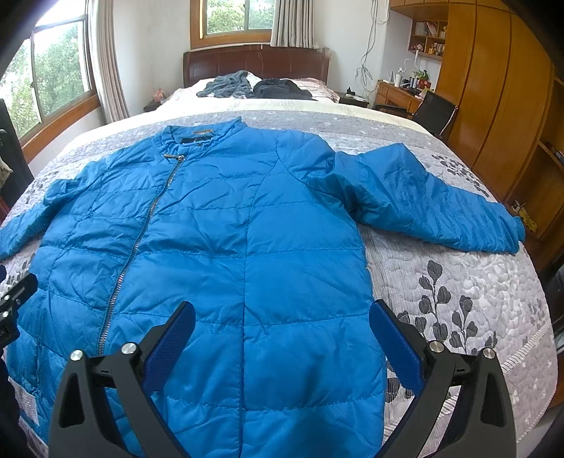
The spot at 436,141 and the spot at 265,260: which is further from the camera?

The spot at 436,141

How far is the spot at 420,173 to the spot at 265,273?

Approx. 259 millimeters

Estimate, in the real 3D scene, the distance from the spot at 436,141 to the spot at 113,130.

Approx. 1017 millimeters

the depth at the spot at 328,96?

Approx. 1861 millimeters

Which one is farther, camera-wise: the spot at 358,197 or the spot at 113,130?

The spot at 113,130

Between the spot at 265,260 and the spot at 358,197, what's the distance?

Approx. 114 millimeters

Which of the spot at 420,173 and the spot at 265,273 is at the front, depth-wise?

The spot at 265,273

